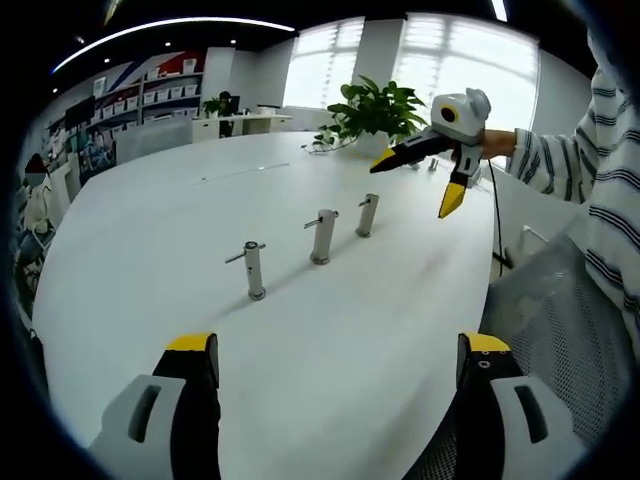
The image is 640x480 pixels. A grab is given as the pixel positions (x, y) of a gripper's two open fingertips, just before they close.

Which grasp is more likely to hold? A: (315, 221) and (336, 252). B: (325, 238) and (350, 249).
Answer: A

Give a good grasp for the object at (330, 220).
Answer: [[311, 230], [335, 241]]

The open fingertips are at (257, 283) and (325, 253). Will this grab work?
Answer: No

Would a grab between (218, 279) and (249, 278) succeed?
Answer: No

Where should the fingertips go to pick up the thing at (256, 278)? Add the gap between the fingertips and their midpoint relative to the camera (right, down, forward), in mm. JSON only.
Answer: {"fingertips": [[205, 280], [290, 267]], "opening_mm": 83, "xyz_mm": [-78, 27, 181]}

